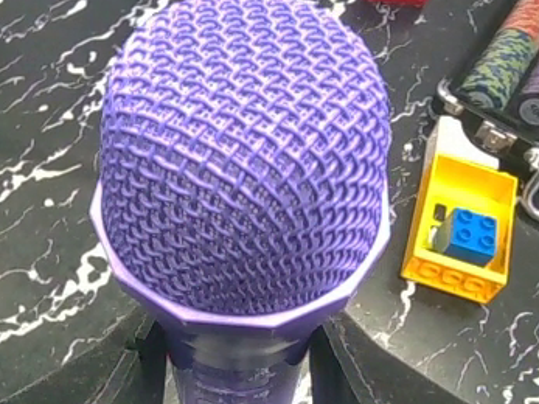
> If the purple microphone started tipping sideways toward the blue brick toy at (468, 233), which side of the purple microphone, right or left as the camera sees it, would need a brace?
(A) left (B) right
B
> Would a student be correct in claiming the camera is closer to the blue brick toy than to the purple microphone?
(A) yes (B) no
B
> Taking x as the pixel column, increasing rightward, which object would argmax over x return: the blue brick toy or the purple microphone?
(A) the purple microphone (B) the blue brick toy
B
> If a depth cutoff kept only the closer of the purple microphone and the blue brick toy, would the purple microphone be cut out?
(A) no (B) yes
A
